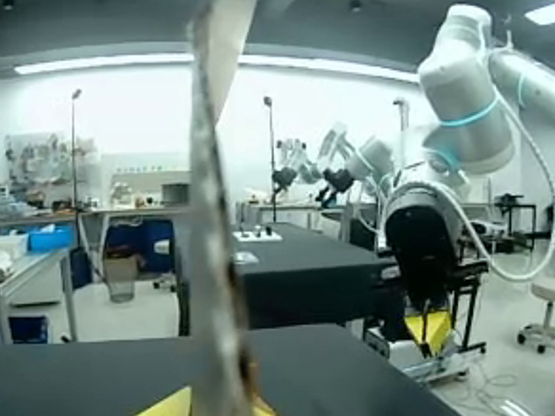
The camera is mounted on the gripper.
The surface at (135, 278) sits 3.67 metres from the camera.
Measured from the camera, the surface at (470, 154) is 0.54 metres away.
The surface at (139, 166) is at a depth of 4.24 metres.
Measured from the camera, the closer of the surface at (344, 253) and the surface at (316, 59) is the surface at (344, 253).
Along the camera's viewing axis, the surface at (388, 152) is 1.51 metres out.
